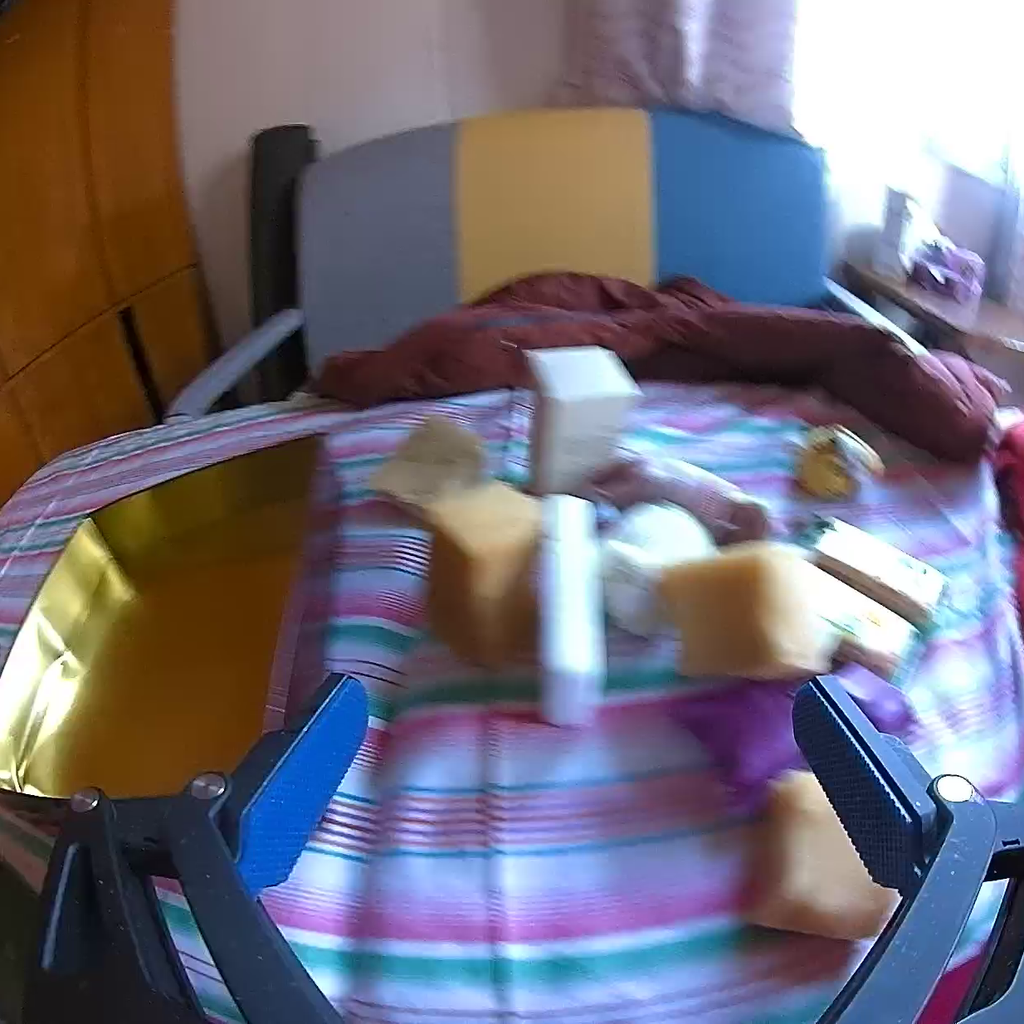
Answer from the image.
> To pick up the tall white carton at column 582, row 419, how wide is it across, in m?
0.057 metres.
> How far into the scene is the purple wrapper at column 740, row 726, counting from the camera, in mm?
197 millimetres.
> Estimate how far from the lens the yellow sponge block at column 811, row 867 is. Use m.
0.142 metres.
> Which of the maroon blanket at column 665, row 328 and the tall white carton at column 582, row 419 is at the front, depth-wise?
The tall white carton.
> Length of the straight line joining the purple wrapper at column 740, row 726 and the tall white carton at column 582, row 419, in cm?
18.5 centimetres.
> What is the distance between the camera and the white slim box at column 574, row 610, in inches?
8.0 inches.
